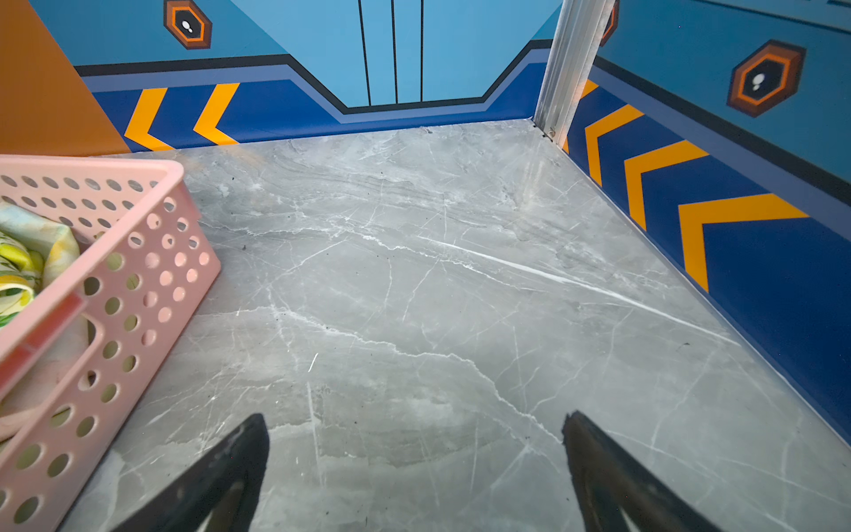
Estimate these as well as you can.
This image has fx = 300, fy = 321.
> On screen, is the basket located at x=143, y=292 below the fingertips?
No.
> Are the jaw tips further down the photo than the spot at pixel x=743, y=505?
No.
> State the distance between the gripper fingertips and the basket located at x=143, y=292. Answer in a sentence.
The basket is located 172 mm from the end effector's fingertips.
